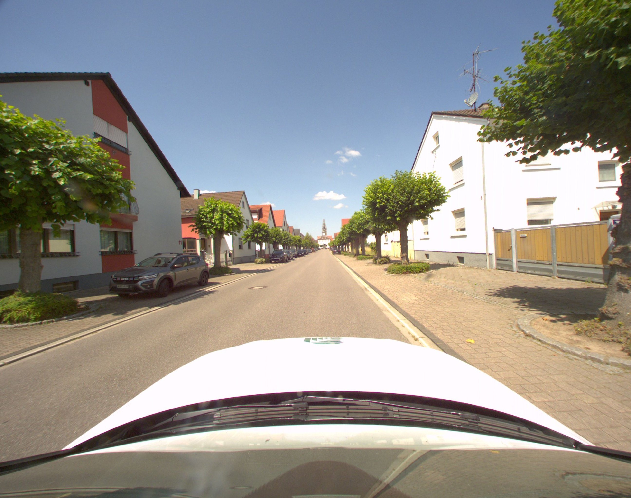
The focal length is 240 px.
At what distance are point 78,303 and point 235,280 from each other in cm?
653

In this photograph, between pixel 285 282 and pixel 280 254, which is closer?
pixel 285 282

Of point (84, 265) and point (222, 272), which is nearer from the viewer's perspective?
point (84, 265)

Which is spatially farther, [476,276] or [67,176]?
[476,276]

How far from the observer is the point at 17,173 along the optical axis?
538cm

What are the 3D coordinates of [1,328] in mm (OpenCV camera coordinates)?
(-6935, 1739, 5143)

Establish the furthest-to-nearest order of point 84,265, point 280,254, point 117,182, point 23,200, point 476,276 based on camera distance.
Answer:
point 280,254, point 84,265, point 476,276, point 117,182, point 23,200

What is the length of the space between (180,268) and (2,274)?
16.8ft

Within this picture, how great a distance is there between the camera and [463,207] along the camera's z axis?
12.5 m

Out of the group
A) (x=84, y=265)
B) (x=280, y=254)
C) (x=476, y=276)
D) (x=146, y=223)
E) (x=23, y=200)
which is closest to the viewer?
(x=23, y=200)

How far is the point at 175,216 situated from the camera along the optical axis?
17.1 meters

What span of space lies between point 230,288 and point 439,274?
9.04 meters

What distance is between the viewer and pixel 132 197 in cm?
771

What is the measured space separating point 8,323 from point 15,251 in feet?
15.6

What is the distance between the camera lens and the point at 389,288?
822 centimetres

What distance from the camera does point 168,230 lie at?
53.4 ft

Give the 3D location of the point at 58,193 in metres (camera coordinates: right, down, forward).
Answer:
(-6.38, -1.31, 5.77)

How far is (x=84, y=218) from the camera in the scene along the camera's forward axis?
6.66 meters

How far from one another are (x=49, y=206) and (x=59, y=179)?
47.9 inches

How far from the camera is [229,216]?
1562 cm

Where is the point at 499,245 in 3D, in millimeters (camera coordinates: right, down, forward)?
(7709, -97, 10151)

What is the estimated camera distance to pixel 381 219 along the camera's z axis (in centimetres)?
1196

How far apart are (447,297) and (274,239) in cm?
2836
